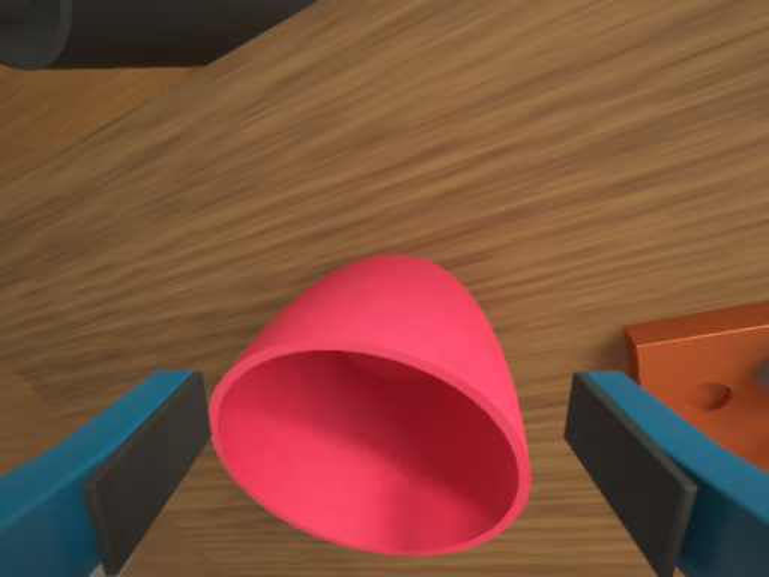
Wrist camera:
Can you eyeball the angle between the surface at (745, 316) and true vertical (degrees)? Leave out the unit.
0
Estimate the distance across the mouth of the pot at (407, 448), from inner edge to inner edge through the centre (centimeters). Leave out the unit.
14
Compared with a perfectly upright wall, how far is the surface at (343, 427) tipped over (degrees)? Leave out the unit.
10
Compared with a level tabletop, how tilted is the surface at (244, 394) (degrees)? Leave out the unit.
88
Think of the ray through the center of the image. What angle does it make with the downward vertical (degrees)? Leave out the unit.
32
